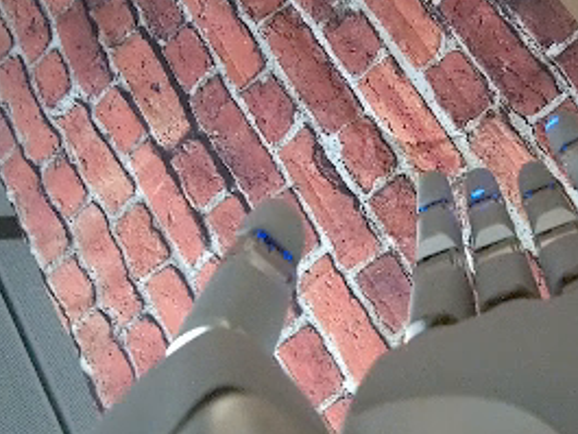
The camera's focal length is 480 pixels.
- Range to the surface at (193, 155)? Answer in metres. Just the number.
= 0.752
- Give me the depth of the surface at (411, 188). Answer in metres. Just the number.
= 0.582
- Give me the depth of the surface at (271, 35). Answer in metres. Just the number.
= 0.700
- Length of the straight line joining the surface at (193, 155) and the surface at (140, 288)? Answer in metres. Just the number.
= 0.192
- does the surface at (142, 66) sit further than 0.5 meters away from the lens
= Yes.
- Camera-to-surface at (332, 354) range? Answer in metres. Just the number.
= 0.633
